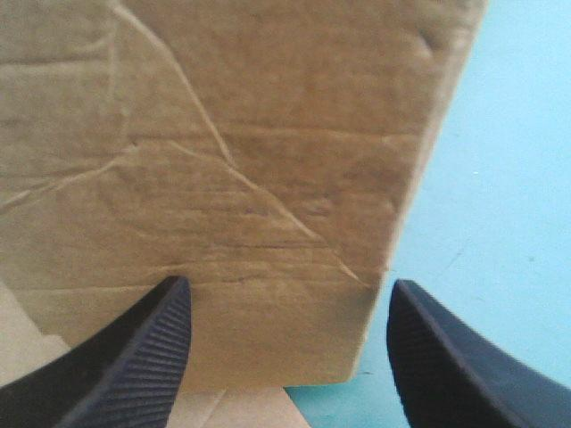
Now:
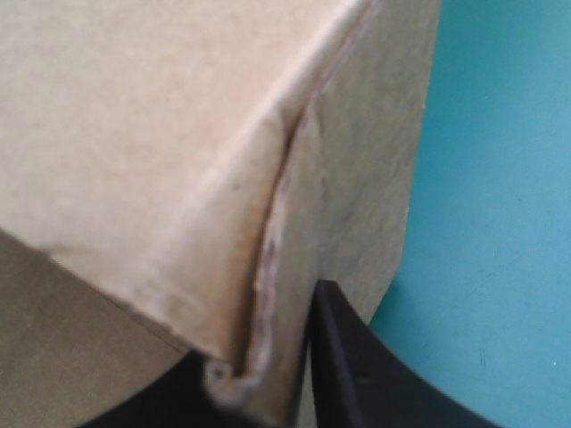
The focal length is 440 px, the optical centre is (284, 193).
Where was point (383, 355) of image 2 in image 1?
on the gripper
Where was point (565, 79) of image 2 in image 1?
out of view
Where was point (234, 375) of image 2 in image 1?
on the gripper
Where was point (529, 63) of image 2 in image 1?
out of view
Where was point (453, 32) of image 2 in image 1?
out of view
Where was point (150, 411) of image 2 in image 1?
on the gripper
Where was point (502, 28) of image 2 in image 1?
out of view
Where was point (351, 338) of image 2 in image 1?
on the gripper
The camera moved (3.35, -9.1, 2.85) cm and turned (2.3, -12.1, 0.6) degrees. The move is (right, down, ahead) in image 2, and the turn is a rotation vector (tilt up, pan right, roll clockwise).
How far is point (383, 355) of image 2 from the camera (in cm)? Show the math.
Same point in image 1: it moves with the camera, so can't triangulate
Estimated depth ≈ 8.2 cm
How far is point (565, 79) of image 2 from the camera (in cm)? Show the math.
Same point in image 1: out of view, so can't triangulate
Estimated depth ≈ 29.5 cm
